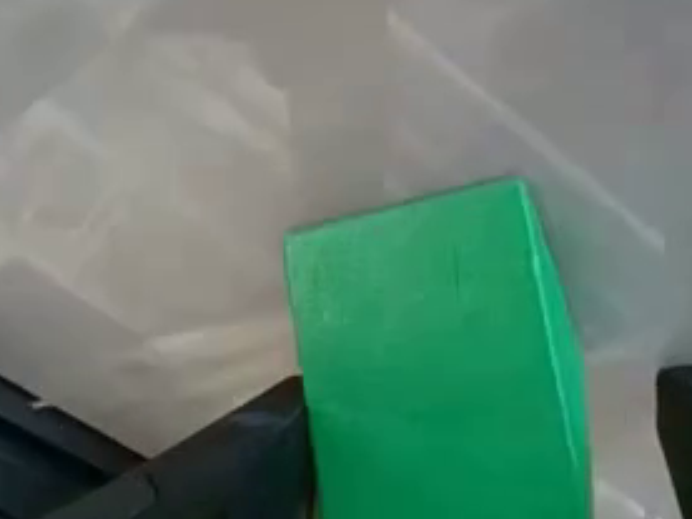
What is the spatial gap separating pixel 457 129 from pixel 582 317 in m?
0.031

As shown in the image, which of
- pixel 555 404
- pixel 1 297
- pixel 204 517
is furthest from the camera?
pixel 1 297

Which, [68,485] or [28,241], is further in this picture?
[68,485]

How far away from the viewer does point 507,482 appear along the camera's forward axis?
0.089 m

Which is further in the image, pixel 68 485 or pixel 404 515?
pixel 68 485

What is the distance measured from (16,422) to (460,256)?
75 mm

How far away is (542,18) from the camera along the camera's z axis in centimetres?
7.3

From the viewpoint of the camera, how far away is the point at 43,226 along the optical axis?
10.3 cm

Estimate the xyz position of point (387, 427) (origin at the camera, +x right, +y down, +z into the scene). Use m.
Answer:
(0.005, 0.019, 0.093)

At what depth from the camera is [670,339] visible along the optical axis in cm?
9.8

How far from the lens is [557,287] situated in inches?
3.69

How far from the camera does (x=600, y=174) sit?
0.084m

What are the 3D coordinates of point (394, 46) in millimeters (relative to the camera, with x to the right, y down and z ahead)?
(5, -20, 78)

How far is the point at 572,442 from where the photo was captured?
0.088 metres

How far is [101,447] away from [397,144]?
7.6cm

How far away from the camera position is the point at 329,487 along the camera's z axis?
96 mm

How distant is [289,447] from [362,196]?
0.028 m

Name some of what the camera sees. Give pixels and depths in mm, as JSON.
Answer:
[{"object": "green block", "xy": [442, 379], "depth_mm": 90}]
